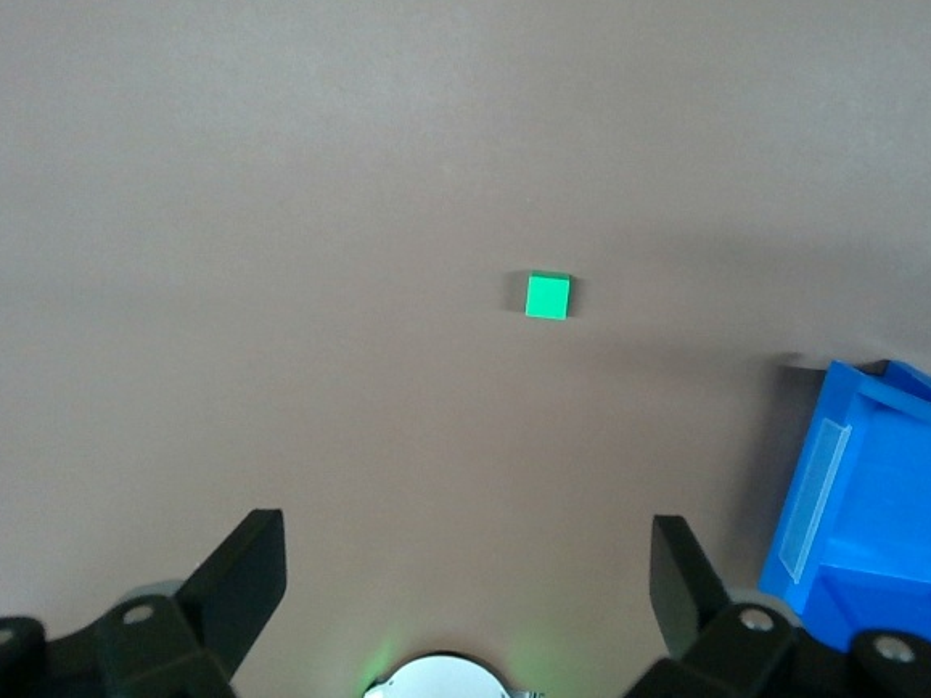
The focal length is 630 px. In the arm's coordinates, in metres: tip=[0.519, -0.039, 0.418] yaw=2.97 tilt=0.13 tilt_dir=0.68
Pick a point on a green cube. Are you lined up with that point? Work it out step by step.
Green cube: pixel (547, 288)
Going straight down, the gripper lands at: (534, 307)
Error right in the picture ~ 0.012 m
Error up in the picture ~ 0.016 m
Picture right, in the arm's axes = (cos(yaw), sin(yaw)) = (cos(2.97), sin(2.97)) = (-0.985, 0.171)
Picture up, in the arm's axes = (-sin(yaw), cos(yaw)) = (-0.171, -0.985)
Move = error right * picture right + error up * picture up = 0.012 * (-0.985, 0.171) + 0.016 * (-0.171, -0.985) = (-0.015, -0.014) m
New position = tip + move = (0.519, -0.039) + (-0.015, -0.014) = (0.504, -0.053) m
Length of the move = sqrt((-0.015)**2 + (-0.014)**2) = 0.021 m
Lined up (within 0.02 m)? 0.021 >= 0.02, so no
